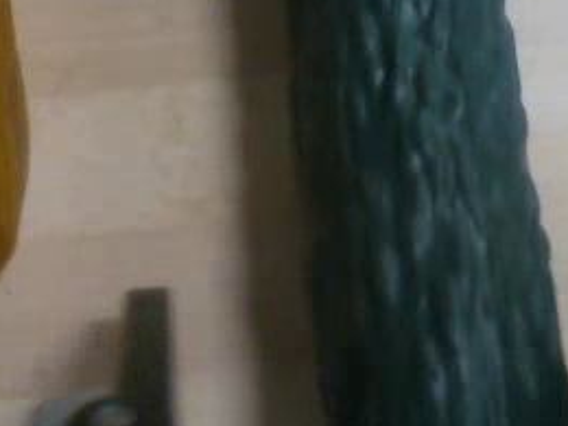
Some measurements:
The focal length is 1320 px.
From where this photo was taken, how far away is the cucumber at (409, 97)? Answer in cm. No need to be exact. 19 cm
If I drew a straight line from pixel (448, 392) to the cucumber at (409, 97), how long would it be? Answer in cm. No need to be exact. 4 cm
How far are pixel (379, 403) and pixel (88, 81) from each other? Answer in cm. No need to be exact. 7 cm
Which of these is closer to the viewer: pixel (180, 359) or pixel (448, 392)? pixel (448, 392)
